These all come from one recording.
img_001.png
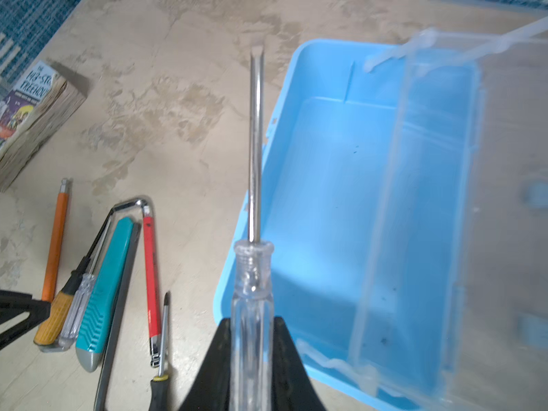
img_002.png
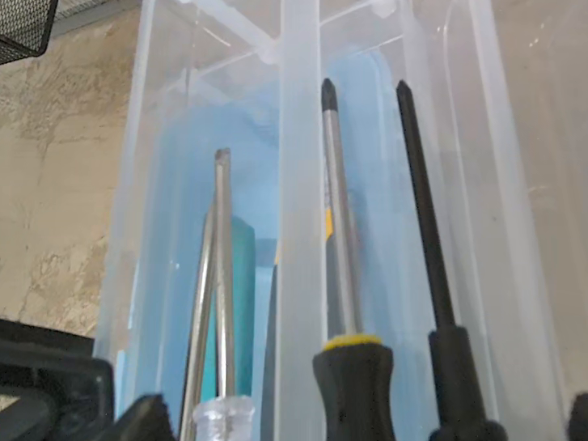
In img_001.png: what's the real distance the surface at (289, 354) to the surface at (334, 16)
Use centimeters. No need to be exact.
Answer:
40
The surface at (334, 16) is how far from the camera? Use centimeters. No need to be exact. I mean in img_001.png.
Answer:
33
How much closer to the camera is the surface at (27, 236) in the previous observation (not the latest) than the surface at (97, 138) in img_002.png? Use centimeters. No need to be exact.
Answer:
21
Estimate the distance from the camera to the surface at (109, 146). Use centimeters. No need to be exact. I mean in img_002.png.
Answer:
49
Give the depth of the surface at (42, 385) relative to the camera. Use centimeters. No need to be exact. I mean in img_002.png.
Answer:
14
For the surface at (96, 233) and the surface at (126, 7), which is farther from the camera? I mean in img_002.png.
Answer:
surface at (126, 7)
